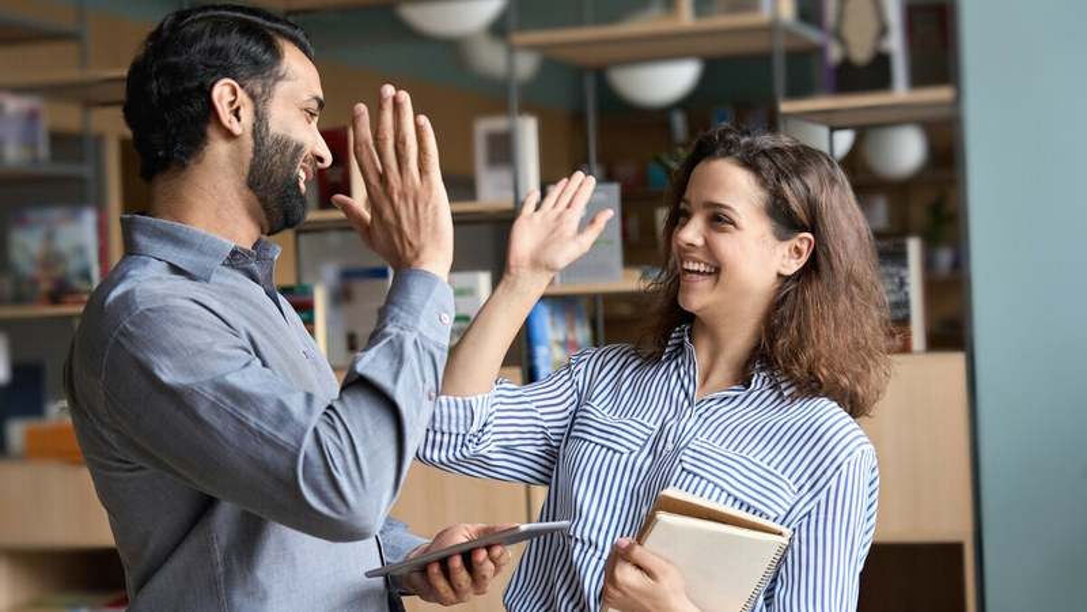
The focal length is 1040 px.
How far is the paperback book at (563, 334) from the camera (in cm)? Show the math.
Edges: (541, 298), (541, 380)
Real size ≈ 23.3 cm
Size in pixels = 380 − 298 = 82 px
Depth = focal length × real size / size in pixels = 1040 × 23.3 / 82 = 295.5 cm
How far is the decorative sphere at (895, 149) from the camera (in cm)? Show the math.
Edges: (861, 152), (929, 152)
Real size ≈ 32.3 cm
Size in pixels = 929 − 861 = 68 px
Depth = focal length × real size / size in pixels = 1040 × 32.3 / 68 = 494.0 cm
